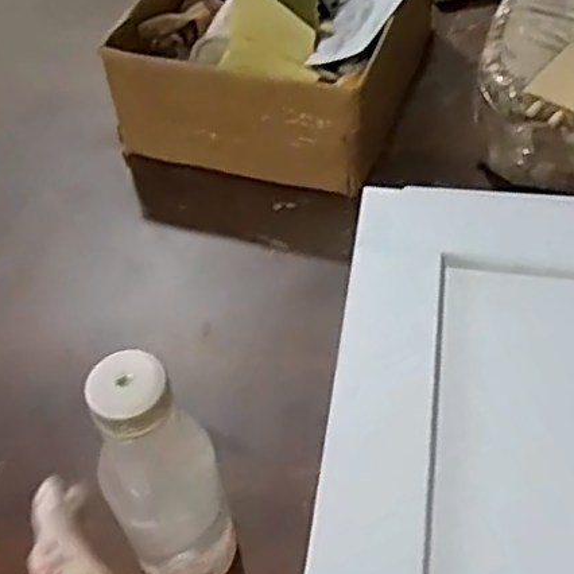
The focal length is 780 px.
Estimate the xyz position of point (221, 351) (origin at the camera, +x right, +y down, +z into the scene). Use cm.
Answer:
(-5.1, 5.0, 61.7)

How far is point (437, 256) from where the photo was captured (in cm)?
40.8

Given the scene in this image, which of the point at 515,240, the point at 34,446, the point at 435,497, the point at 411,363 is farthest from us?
the point at 34,446

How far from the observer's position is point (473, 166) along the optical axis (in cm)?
74.2

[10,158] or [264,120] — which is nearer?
[264,120]

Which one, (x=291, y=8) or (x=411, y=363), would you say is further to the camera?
(x=291, y=8)

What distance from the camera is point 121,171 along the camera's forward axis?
2.462ft

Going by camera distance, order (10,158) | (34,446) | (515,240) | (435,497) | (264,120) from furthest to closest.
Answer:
(10,158)
(264,120)
(34,446)
(515,240)
(435,497)

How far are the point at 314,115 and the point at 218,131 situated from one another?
98 millimetres

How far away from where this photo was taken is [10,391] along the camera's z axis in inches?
24.04

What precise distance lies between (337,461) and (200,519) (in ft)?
0.46

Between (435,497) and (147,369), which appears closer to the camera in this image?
(435,497)

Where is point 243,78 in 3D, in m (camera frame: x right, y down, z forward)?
(-0.037, -0.176, 0.657)

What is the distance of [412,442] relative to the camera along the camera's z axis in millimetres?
342

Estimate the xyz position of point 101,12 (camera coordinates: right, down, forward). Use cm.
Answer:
(-21.5, -31.9, 90.8)

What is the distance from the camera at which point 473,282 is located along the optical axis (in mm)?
395

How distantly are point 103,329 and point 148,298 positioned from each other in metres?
0.04

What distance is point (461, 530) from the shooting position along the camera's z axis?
1.048ft

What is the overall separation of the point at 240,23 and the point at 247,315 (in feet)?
0.96

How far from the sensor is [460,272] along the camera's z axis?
400 mm

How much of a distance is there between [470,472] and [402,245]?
5.10 inches

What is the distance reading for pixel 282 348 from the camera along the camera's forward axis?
2.020 ft

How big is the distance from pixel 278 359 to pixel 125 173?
0.26 metres
